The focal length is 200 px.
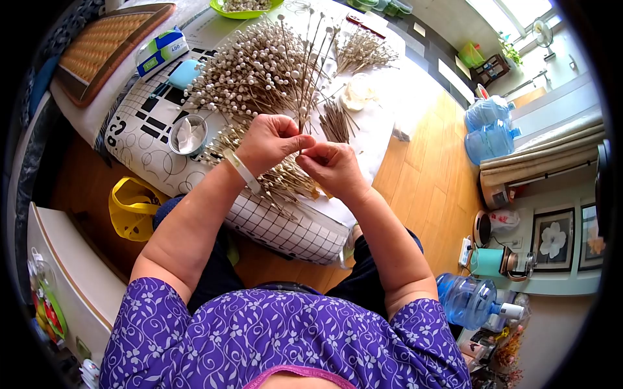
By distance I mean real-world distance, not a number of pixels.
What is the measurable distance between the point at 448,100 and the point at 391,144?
0.862m

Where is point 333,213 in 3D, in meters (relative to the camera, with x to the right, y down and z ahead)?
(0.051, 0.043, 0.393)

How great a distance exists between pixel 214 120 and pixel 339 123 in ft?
0.886

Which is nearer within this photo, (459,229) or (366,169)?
(366,169)

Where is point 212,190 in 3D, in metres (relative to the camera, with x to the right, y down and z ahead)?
(-0.121, -0.002, 0.231)

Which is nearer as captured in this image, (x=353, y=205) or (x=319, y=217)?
(x=353, y=205)

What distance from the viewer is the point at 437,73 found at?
1215 mm

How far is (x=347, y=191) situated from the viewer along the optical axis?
0.276m

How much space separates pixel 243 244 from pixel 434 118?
1.333m

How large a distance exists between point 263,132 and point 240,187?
0.082 meters

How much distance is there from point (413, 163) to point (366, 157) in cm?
67.8

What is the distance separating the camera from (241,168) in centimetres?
24.0

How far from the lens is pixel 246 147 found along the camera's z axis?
0.243 m

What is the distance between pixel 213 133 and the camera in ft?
1.167

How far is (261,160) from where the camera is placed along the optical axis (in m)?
0.247

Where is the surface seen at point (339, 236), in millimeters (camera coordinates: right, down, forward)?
(65, 92, 396)

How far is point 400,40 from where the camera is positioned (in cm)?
57.5

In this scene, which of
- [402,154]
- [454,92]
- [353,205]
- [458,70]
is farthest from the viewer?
[458,70]

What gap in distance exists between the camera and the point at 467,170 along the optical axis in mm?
1097

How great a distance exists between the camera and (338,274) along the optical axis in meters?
0.782

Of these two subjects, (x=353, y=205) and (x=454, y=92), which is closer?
(x=353, y=205)

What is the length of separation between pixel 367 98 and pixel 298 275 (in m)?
0.678

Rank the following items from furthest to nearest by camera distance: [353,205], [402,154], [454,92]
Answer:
[454,92], [402,154], [353,205]
